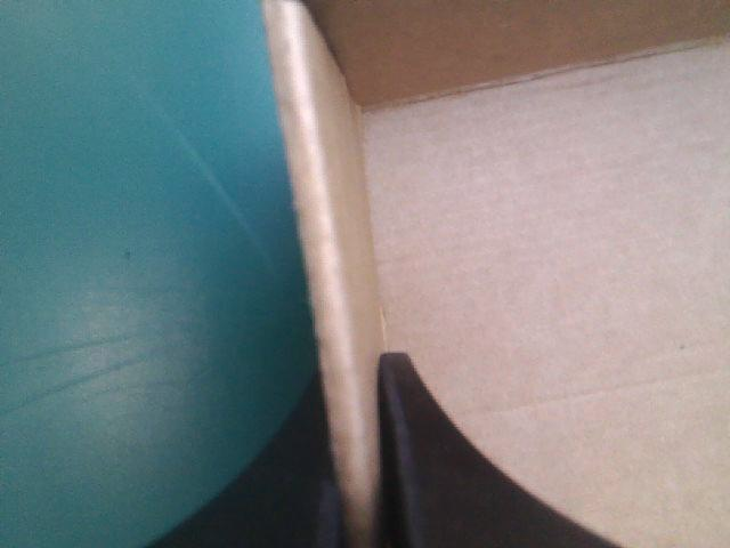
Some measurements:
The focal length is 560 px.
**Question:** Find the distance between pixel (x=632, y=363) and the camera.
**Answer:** Roughly 16 cm.

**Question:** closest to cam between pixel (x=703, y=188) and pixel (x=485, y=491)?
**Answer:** Pixel (x=485, y=491).

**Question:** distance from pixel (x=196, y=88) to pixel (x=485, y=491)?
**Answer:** Roughly 15 cm.

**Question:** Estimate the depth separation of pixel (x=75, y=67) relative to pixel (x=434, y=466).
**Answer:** Roughly 10 cm.

